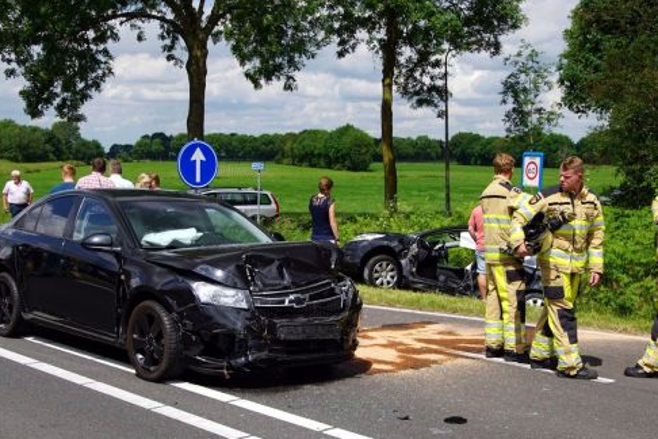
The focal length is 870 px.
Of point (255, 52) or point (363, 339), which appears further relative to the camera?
point (255, 52)

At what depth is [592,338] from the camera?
356 inches

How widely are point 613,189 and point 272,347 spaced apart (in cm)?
3001

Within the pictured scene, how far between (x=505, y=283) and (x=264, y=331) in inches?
92.2

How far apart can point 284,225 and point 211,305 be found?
14.4 meters

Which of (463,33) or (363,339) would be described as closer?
(363,339)

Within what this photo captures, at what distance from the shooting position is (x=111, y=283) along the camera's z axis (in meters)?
7.01

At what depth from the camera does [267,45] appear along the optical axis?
75.5ft

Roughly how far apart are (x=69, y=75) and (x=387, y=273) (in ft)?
51.5

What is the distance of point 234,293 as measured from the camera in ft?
20.7

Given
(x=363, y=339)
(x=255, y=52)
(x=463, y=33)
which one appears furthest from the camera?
(x=463, y=33)

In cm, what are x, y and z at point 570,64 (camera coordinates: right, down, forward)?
(1050, -673, 3802)

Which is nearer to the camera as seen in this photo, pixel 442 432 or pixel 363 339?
pixel 442 432

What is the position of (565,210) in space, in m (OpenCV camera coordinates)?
(1.89, -0.07, 6.96)

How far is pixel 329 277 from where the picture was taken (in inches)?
268

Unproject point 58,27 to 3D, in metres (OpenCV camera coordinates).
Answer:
(-7.36, -5.22, 23.93)

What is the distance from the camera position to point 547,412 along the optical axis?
5.93 m

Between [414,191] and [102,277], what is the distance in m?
66.5

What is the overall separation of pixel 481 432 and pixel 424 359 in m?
2.26

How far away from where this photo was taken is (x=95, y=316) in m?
7.21

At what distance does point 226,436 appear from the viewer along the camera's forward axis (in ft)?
17.3

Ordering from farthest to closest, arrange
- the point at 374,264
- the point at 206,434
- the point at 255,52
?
the point at 255,52
the point at 374,264
the point at 206,434

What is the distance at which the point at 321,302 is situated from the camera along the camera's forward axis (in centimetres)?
655
